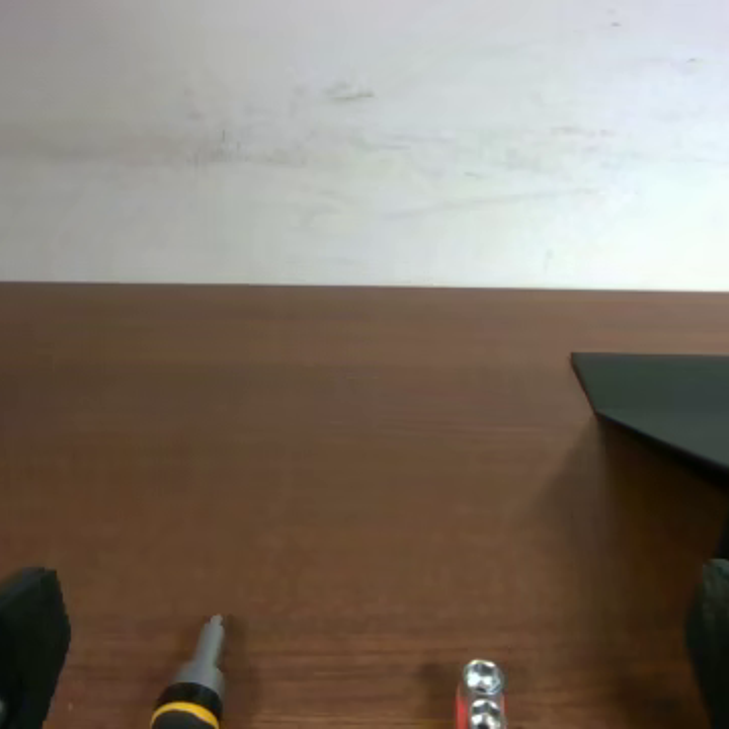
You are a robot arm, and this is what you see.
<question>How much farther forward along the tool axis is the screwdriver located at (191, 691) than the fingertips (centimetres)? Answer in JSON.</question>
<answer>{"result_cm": 9.3}</answer>
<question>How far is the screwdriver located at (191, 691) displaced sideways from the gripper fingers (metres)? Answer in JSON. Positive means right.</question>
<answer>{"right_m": -0.069}</answer>
